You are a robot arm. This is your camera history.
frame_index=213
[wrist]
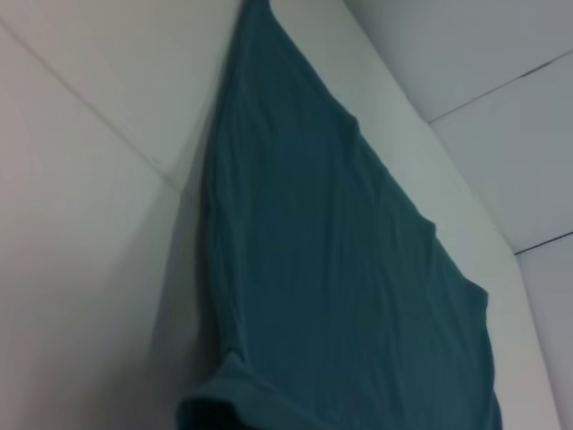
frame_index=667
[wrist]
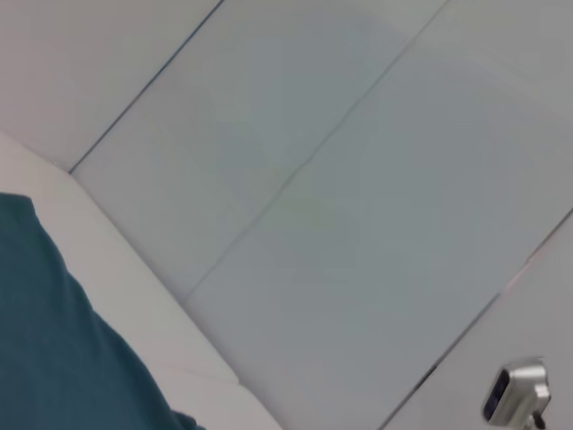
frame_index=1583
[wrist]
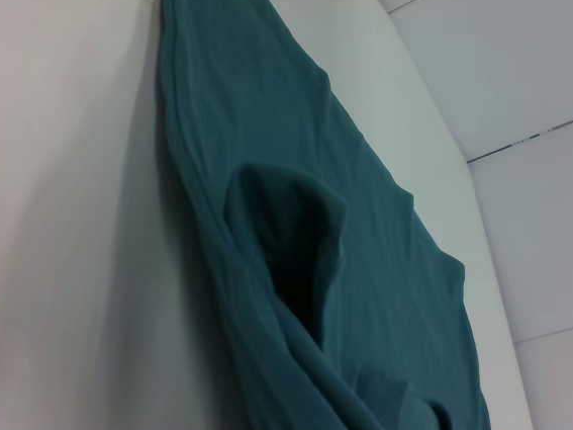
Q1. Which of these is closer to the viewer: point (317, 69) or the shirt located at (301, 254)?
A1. The shirt located at (301, 254).

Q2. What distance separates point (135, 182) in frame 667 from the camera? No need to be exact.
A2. 46 inches.

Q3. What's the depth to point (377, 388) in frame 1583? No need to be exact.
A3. 16 inches.

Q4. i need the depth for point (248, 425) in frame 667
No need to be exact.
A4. 31 inches.

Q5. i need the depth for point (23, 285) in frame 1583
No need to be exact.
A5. 8 inches.

